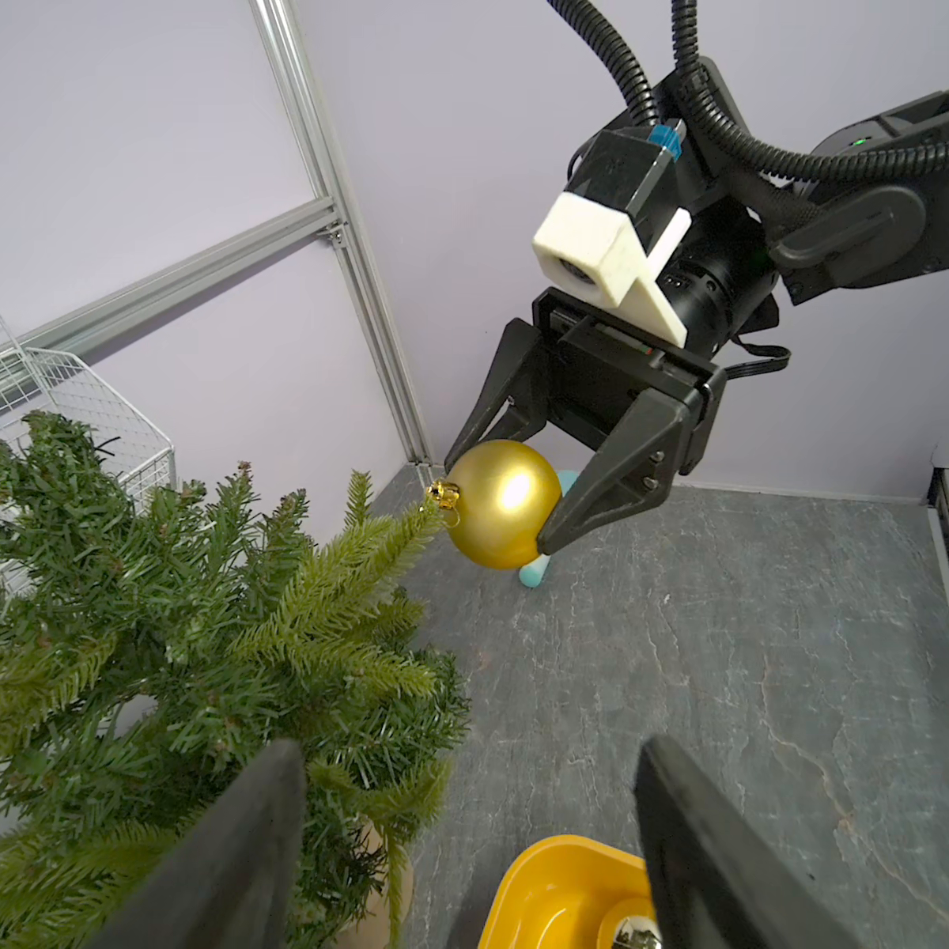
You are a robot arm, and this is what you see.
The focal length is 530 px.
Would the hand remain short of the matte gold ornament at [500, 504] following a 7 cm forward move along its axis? Yep.
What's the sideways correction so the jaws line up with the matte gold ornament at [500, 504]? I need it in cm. right by 1.8
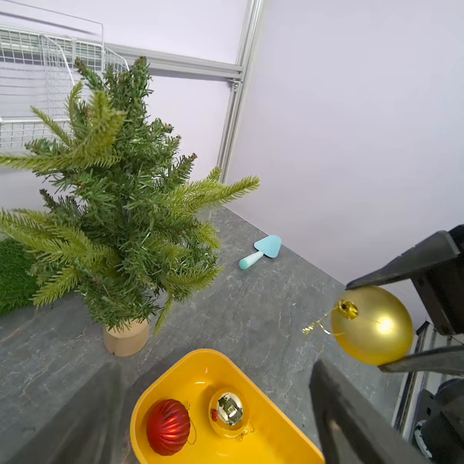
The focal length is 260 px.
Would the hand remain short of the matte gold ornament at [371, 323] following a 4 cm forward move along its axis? Yep.
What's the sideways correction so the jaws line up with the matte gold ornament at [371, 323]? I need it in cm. right by 11.0
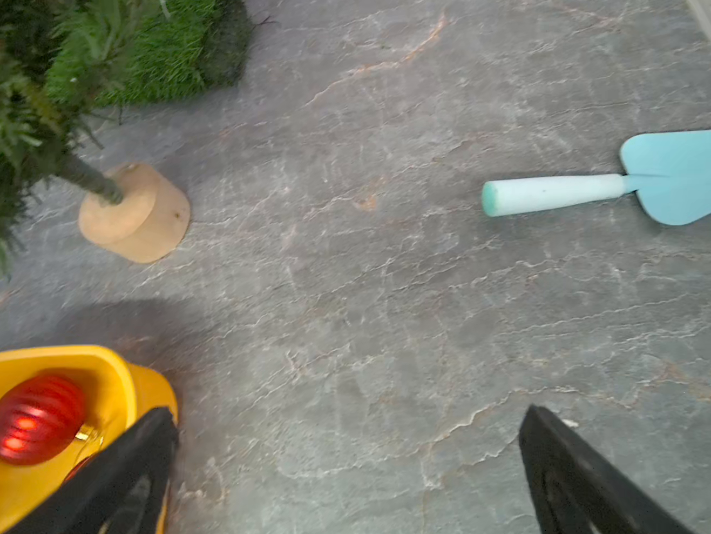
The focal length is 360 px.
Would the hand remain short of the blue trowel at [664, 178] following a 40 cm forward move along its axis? Nope.
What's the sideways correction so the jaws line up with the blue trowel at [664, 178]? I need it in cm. right by 23.6
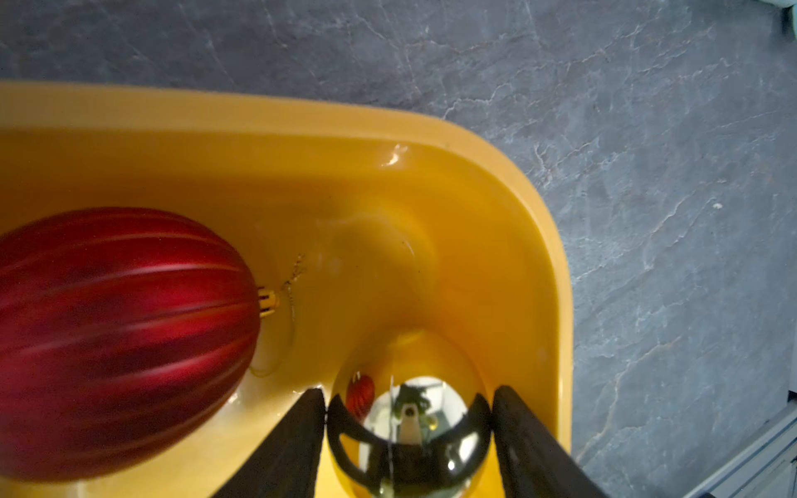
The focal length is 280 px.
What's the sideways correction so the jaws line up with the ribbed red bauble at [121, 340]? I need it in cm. left by 5.7
